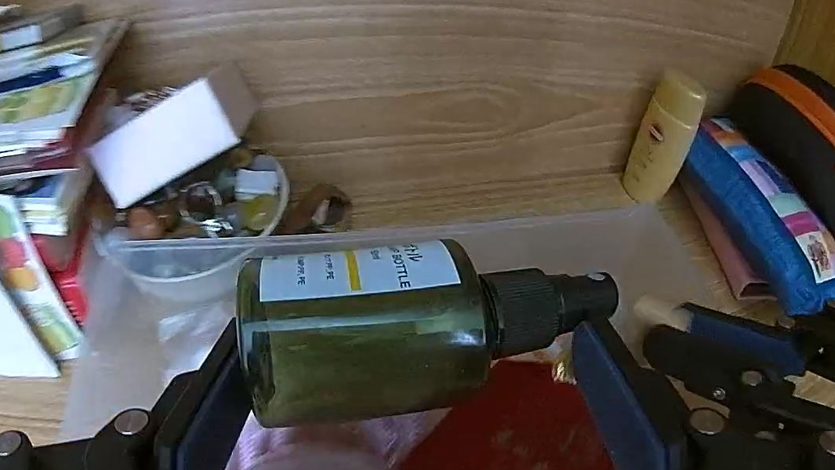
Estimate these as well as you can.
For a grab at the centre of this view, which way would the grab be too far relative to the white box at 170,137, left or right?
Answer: right
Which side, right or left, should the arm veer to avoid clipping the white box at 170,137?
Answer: right
